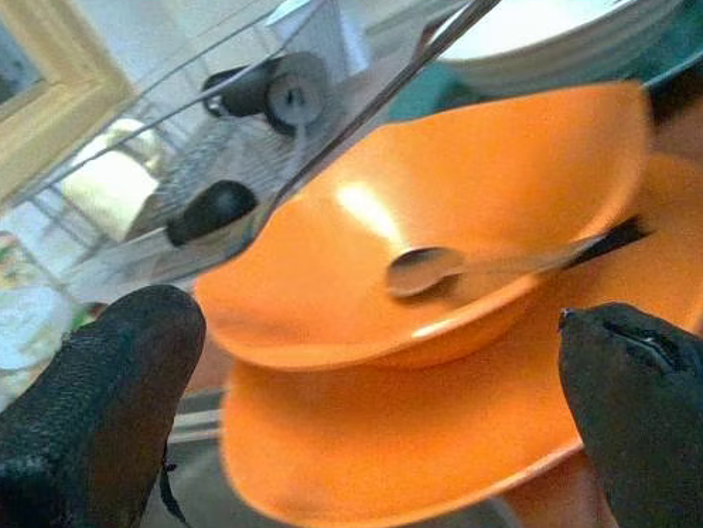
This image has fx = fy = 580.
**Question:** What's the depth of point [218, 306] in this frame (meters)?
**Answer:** 0.247 m

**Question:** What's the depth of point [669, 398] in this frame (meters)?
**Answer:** 0.072 m

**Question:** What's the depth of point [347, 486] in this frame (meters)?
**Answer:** 0.191 m

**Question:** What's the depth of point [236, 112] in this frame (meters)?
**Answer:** 0.608 m

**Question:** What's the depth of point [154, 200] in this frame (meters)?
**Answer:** 0.504 m

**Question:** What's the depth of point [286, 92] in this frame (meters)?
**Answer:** 0.519 m

